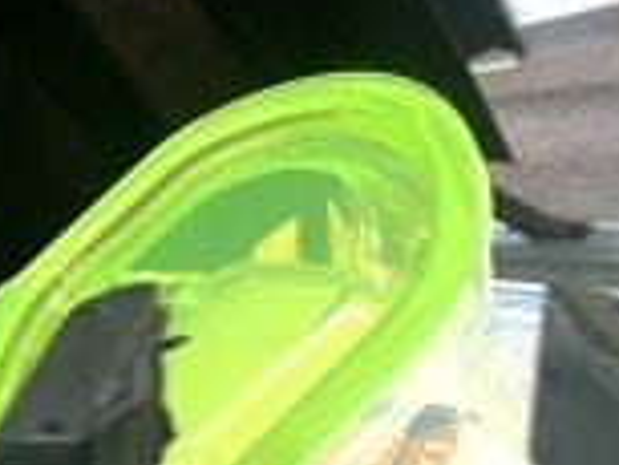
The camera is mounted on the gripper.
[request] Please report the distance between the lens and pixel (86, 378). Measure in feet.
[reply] Roughly 0.3 feet from the viewpoint.
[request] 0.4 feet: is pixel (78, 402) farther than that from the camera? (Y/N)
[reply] N
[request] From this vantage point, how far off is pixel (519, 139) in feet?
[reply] Approximately 5.9 feet.
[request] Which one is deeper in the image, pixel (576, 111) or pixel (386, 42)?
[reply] Farther: pixel (576, 111)
